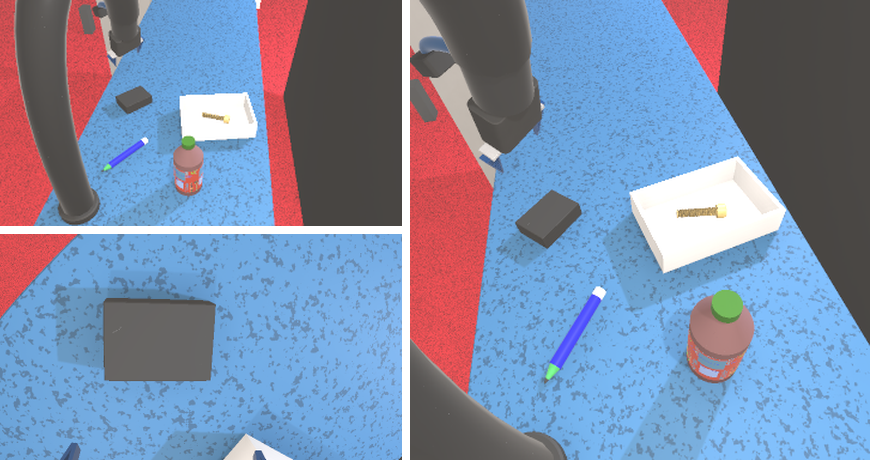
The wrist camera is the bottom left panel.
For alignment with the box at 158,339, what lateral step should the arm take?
Should be 18 mm left.
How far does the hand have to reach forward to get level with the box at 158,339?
The box at 158,339: 135 mm.
